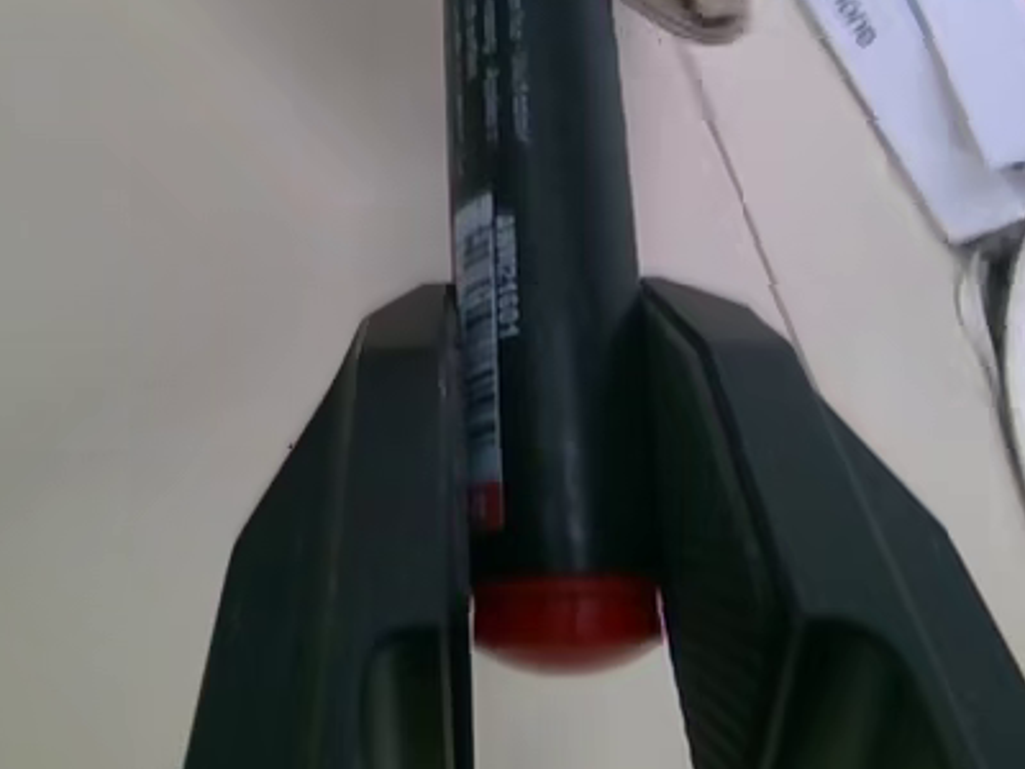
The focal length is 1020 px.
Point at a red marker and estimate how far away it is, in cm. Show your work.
Location: (531, 167)
Edges: (450, 154), (624, 143)
Apparent span = √((624 - 450)² + (154 - 143)²) = 174 px
Real span ≈ 1.7 cm
Distance from the camera = focal length × real span / apparent span = 1020 × 1.7 / 174 = 10.0 cm
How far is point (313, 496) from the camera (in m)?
0.066
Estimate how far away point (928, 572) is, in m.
0.061
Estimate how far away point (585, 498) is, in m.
0.081
